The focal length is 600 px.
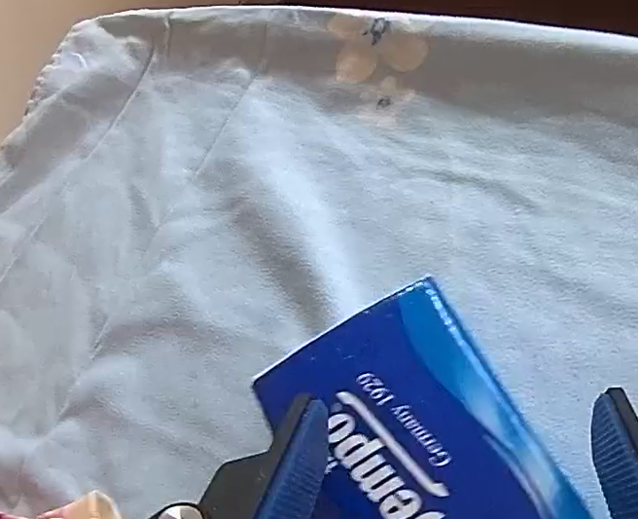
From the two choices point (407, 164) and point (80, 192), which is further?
point (80, 192)

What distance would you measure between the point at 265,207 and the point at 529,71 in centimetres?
10.2

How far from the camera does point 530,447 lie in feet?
0.356

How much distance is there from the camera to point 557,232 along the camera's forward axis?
0.522 feet

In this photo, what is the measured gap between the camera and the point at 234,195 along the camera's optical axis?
225mm

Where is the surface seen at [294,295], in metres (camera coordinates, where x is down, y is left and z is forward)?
(0.011, 0.008, 0.189)

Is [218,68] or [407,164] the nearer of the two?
[407,164]

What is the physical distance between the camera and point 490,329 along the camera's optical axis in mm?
155

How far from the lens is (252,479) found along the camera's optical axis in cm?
9.4

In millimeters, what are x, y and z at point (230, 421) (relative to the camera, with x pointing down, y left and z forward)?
(49, 28, 178)

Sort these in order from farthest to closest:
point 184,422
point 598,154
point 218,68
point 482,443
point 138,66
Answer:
point 138,66, point 218,68, point 184,422, point 598,154, point 482,443

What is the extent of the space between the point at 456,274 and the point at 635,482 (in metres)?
0.093

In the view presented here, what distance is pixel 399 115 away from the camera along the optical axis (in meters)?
0.209

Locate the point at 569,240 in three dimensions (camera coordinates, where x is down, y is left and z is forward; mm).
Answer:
(-5, -69, 156)

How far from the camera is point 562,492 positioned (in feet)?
0.337

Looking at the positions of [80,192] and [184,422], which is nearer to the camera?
[184,422]

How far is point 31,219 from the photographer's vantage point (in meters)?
0.295

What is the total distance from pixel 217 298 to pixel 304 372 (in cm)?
7.5

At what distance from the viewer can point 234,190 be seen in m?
0.227

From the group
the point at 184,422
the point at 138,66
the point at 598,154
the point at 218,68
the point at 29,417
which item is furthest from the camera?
the point at 138,66

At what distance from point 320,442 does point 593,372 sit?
71mm

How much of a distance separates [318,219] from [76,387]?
11.5 centimetres

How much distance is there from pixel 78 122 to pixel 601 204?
27.7 cm
